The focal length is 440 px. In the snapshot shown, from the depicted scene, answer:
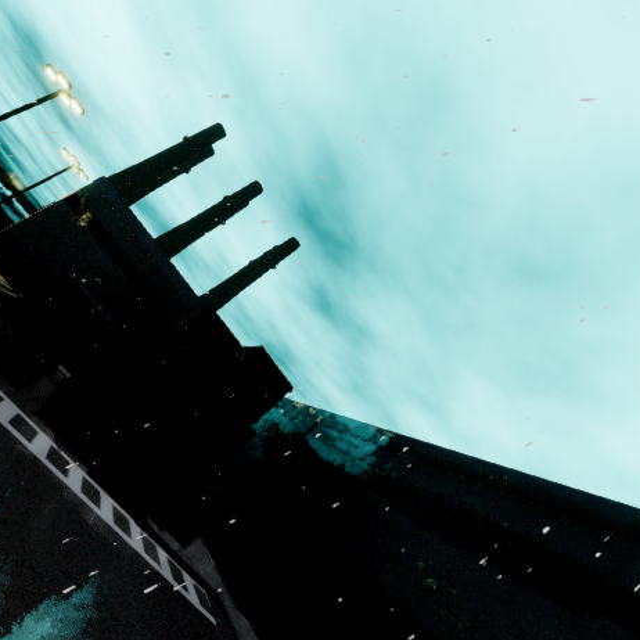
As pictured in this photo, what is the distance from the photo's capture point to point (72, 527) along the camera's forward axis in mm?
10538

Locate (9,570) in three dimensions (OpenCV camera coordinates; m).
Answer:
(-4.80, 3.94, 6.92)

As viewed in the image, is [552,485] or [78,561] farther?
[552,485]

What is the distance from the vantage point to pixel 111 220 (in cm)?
3596

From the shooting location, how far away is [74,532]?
10.3 meters

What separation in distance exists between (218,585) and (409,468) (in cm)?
969

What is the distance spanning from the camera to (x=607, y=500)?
1290cm

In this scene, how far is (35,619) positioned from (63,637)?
0.55 meters

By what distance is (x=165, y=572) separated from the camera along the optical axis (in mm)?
14095

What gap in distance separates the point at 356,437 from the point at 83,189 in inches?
1078

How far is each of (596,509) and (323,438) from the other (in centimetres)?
1734

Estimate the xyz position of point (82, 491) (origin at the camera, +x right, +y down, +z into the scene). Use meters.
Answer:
(-7.10, 5.27, 13.51)

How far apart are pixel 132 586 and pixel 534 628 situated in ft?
35.0

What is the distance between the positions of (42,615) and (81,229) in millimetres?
33292

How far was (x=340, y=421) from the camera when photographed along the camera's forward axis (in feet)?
92.3

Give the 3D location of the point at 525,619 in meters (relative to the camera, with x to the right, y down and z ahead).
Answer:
(5.86, 8.51, 11.53)

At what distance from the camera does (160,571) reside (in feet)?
44.9

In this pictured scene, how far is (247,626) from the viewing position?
16.5 meters

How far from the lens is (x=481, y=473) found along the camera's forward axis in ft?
55.9
